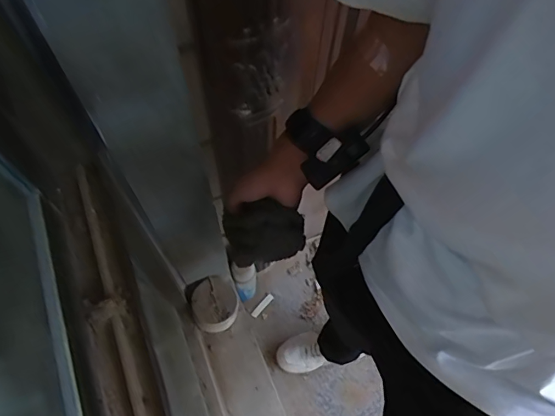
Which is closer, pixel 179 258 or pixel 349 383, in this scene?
pixel 179 258

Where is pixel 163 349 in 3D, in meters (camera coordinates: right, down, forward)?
(-0.244, 0.301, 0.925)

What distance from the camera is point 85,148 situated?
1.444 ft

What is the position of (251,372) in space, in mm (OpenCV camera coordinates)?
(-59, 366, 971)

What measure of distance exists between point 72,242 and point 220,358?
64.3cm

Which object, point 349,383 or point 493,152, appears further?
point 349,383

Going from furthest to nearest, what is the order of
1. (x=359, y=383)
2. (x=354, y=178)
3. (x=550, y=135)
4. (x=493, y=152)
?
(x=359, y=383) → (x=354, y=178) → (x=493, y=152) → (x=550, y=135)

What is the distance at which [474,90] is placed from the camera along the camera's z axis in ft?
0.875

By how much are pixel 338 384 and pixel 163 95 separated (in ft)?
3.524

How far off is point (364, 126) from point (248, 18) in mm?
178

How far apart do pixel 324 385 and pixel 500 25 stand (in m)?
1.199

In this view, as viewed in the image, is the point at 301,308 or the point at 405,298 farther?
the point at 301,308

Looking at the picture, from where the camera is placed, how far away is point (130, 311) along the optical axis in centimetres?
39.7

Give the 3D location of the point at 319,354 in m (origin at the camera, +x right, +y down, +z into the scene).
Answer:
(0.117, 0.409, 1.217)

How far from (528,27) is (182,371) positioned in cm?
89.2

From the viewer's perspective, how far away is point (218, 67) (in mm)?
552

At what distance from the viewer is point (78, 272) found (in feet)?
1.305

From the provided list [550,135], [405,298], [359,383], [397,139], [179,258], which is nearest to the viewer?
[550,135]

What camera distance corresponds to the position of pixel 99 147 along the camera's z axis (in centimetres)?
45.1

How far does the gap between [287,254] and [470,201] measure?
0.979 feet

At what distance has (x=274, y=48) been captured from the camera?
55.6 centimetres

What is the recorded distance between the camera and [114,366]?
1.242ft

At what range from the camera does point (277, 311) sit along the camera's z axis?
134.2 centimetres
